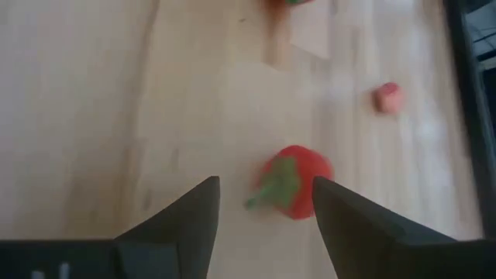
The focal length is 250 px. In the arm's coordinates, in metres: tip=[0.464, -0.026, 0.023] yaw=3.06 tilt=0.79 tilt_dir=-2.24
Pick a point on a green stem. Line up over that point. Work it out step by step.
Green stem: pixel (284, 183)
Where the gripper would land: (234, 189)
Offset right in the picture ~ 0.021 m
Offset up in the picture ~ 0.003 m
Picture right, in the arm's axes = (cos(yaw), sin(yaw)) = (cos(3.06), sin(3.06)) = (-0.997, 0.082)
Picture up, in the arm's axes = (-sin(yaw), cos(yaw)) = (-0.082, -0.997)
Move = offset right * picture right + offset up * picture up = 0.021 * (-0.997, 0.082) + 0.003 * (-0.082, -0.997) = (-0.021, -0.001) m
Target = tip + move = (0.464, -0.026) + (-0.021, -0.001) = (0.443, -0.027) m
Length of the move = sqrt((-0.021)**2 + (-0.001)**2) = 0.021 m
Already lined up (within 0.02 m)? 0.021 >= 0.02, so no
